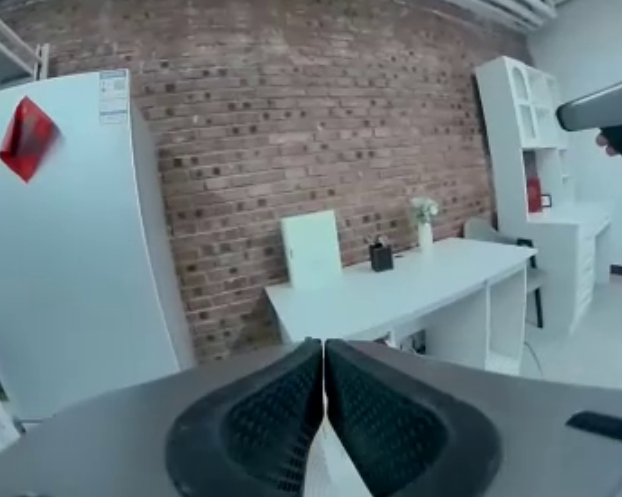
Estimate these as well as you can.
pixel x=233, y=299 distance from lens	1.26 m
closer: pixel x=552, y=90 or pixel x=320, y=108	Pixel x=320, y=108
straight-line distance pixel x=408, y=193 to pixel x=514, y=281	0.76 m
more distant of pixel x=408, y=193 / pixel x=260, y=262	Pixel x=408, y=193
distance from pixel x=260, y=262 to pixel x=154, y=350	0.71 m
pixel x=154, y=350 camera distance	0.60 m
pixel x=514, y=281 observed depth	1.21 m
